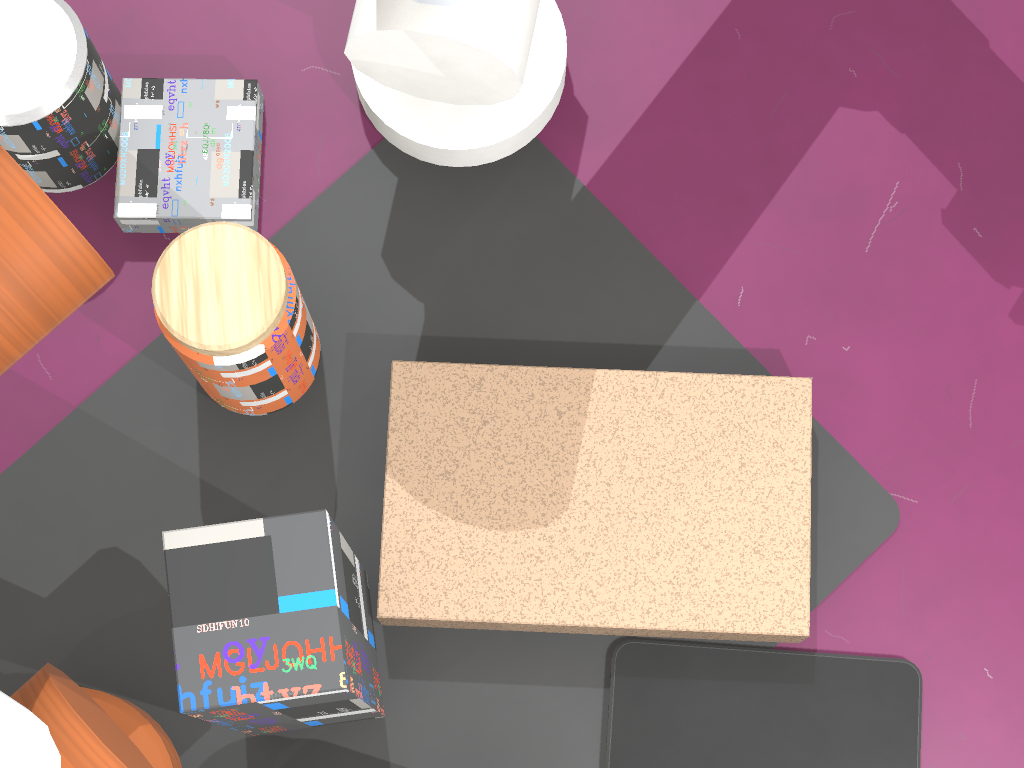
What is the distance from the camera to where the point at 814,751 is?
0.96 meters

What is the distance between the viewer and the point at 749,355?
1.01 metres

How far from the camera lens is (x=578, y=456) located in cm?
95.8

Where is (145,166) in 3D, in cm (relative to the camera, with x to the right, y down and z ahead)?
(-19.1, -11.3, 100.7)

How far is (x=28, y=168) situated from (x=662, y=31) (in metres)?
0.34

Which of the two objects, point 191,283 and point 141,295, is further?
point 141,295

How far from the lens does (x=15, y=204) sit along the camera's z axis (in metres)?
0.75

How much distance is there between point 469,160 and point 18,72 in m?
0.23

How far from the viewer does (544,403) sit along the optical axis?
3.163 feet

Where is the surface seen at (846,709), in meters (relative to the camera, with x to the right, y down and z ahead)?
(0.166, 0.162, 0.961)

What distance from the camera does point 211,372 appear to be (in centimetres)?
90.6

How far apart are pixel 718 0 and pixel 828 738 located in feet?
1.31

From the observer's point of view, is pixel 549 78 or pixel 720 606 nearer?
pixel 720 606

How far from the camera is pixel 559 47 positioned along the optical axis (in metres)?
1.01

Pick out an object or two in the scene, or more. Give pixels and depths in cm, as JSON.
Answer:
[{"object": "box", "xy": [597, 502], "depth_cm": 95.3}]

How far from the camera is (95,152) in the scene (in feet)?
3.29

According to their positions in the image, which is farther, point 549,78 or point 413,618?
point 549,78

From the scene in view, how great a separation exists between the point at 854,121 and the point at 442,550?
1.066 feet
